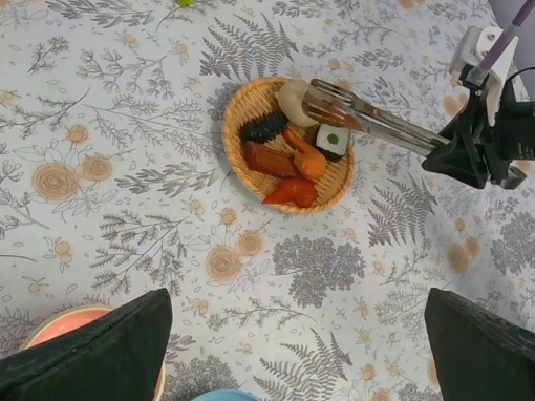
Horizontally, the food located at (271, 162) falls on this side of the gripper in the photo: left
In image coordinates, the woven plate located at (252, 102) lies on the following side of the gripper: left.
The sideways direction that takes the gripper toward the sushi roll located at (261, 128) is left.
